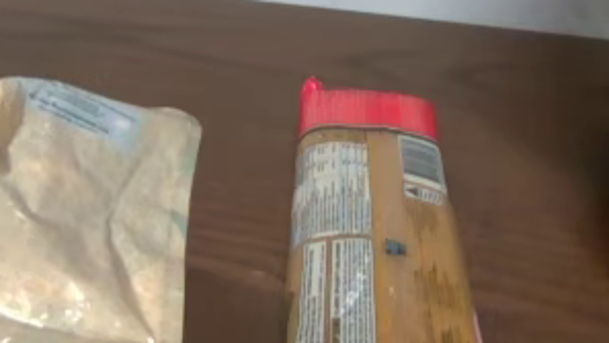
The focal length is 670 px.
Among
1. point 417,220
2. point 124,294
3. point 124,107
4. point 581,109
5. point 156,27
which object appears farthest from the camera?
point 156,27

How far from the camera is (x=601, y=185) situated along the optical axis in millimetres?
415

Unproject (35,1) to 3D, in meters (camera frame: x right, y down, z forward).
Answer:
(-0.243, -0.154, 0.593)

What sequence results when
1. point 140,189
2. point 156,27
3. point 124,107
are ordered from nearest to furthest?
point 140,189 → point 124,107 → point 156,27

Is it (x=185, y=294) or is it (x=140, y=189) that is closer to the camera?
(x=185, y=294)

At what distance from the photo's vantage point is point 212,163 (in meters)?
0.413

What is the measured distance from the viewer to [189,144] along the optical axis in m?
0.422

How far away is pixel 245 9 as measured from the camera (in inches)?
23.87

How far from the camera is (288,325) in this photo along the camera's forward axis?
28.5 centimetres

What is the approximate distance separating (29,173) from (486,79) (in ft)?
1.133

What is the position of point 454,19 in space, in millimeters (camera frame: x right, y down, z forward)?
(138, -140, 604)

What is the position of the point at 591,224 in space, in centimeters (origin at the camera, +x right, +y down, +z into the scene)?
(16.5, 3.0, 38.5)

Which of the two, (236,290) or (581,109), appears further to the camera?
(581,109)

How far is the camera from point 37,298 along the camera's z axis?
0.288 meters

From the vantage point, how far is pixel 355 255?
0.305m

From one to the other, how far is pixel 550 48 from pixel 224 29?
0.931 feet

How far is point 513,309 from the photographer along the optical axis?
330mm

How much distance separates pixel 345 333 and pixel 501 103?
28.2 cm

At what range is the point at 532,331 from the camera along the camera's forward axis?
32.0 cm

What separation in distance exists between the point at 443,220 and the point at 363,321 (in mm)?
91

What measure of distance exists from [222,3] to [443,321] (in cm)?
41.5

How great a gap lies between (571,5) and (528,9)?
0.037m
